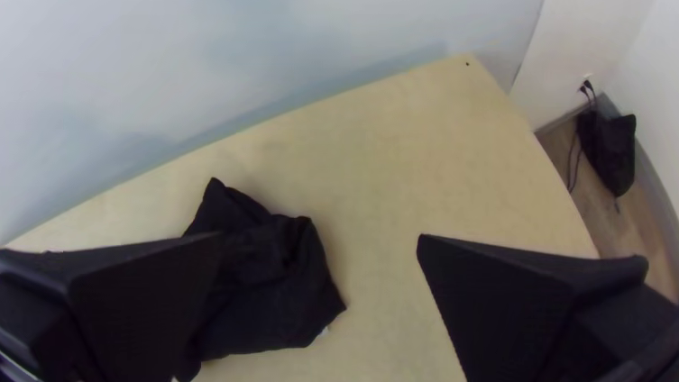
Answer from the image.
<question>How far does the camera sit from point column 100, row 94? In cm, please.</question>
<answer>30.0</answer>
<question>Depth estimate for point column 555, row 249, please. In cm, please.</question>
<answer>27.8</answer>
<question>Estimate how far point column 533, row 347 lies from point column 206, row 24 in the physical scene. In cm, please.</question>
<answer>38.6</answer>
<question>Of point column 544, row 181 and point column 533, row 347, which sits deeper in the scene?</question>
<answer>point column 544, row 181</answer>
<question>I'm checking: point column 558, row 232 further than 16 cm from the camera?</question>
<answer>Yes</answer>
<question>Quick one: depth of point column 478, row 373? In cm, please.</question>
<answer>6.9</answer>
